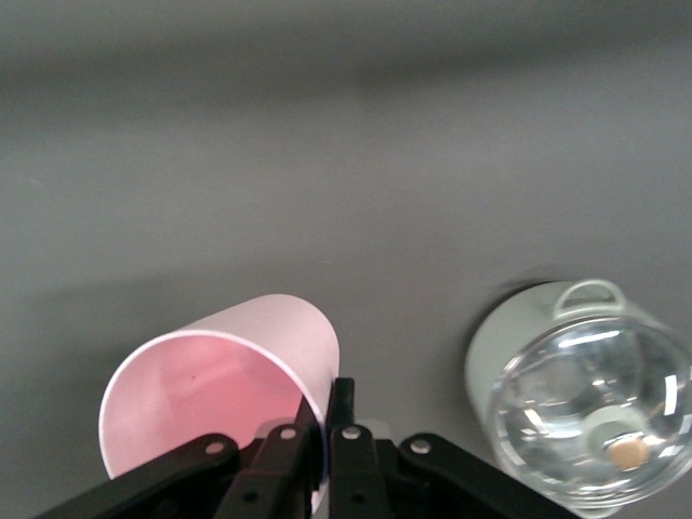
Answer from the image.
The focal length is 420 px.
How far is the cup near column 222, row 374 from where the picture was taken (meters)?
Its depth is about 0.207 m.
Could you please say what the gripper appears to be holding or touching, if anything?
The rim of the pink cup
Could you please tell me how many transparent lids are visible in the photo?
One transparent lid
Now determine: the surface at column 231, row 323 or the surface at column 667, row 434, which is farther from the camera?
I think the surface at column 667, row 434.
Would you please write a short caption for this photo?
Gripper with a cup and lidded pot
